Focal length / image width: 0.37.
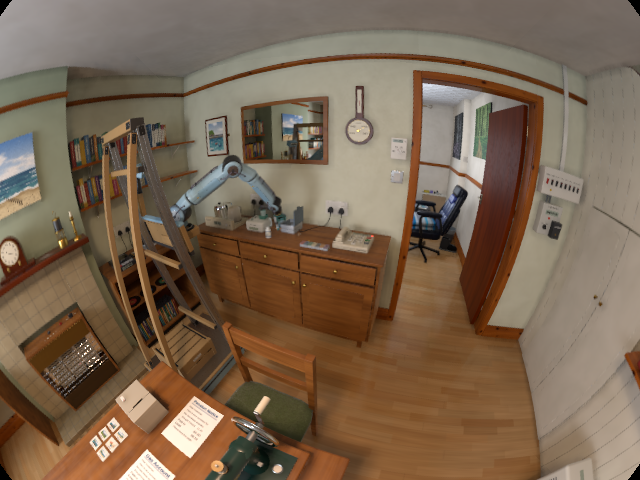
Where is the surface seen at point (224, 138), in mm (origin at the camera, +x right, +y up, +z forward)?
(-883, 939, 1917)

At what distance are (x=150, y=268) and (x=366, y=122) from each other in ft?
7.760

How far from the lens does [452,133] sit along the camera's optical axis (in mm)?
3850

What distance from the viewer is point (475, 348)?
1.606 meters

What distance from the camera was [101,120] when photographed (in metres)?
1.175

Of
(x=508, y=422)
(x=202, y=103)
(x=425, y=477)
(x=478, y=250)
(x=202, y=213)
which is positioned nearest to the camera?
(x=425, y=477)

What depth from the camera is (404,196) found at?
1.578 m

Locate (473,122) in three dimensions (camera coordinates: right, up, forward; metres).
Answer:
(2.278, 1.744, 2.671)

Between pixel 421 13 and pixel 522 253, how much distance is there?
179.3 centimetres

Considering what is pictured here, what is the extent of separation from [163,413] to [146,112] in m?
2.367

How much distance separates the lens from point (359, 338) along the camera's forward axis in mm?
1658

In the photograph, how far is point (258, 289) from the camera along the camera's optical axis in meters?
1.848

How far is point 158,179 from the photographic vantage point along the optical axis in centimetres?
86.9

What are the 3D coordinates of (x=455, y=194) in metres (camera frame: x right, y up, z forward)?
(1.782, 0.598, 2.706)

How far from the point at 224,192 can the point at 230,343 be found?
1692mm

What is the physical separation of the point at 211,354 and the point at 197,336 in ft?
0.541

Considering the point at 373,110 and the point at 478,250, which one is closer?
the point at 373,110

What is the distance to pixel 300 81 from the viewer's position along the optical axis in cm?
149.2

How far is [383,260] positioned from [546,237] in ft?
4.497

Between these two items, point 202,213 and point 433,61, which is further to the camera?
point 202,213

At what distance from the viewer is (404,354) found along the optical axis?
5.482 feet

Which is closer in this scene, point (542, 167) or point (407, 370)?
point (542, 167)

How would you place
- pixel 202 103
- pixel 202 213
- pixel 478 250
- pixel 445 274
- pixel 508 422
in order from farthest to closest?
pixel 445 274
pixel 202 213
pixel 478 250
pixel 202 103
pixel 508 422
